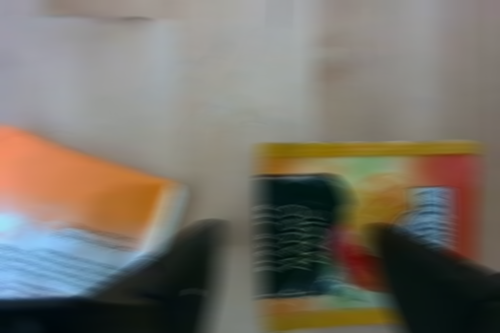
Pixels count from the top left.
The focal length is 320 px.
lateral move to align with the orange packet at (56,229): Left: 79 mm
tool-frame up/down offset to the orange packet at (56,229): Up: 6 mm
